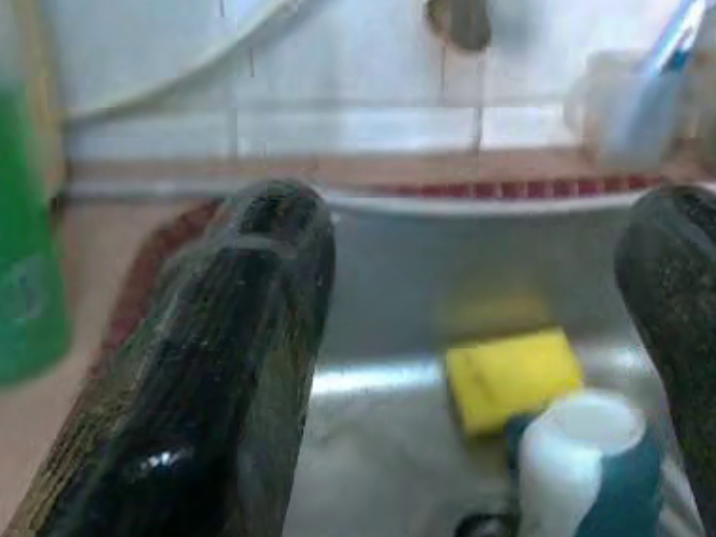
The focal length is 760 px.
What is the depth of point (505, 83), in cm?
58.7
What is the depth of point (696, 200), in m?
0.098
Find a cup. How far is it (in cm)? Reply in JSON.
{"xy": [586, 496], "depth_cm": 38.9}
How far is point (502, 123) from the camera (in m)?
0.597
